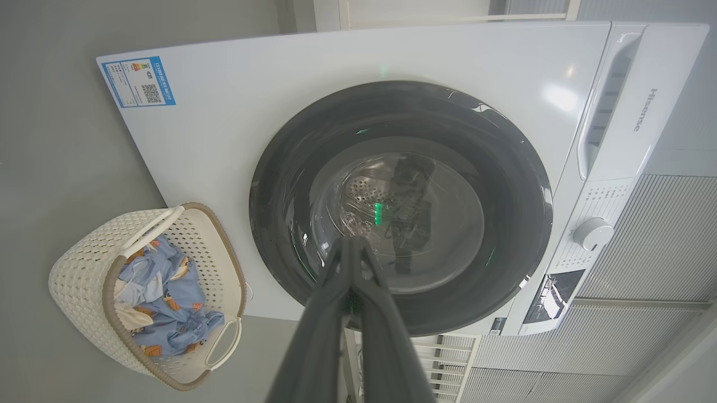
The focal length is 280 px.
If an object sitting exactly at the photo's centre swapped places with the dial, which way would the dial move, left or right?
left

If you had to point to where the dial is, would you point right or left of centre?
right

